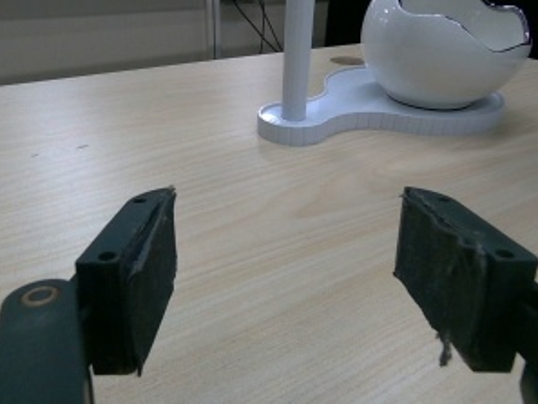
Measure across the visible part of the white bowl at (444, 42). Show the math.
Actual size ≈ 12.2 cm
Edges: (368, 12), (509, 78)
Size in the image = √((509 − 368)² + (78 − 12)²) = 156 px
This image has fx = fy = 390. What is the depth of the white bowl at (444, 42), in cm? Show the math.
Depth = focal length × actual size / size in the image = 390 × 12.2 / 156 = 30.5 cm
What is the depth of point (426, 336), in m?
0.154
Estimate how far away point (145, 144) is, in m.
0.299
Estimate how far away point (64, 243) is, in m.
0.197
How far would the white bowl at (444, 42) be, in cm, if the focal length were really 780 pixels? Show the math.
Depth = focal length × actual size / size in the image = 780 × 12.2 / 156 = 61.0 cm
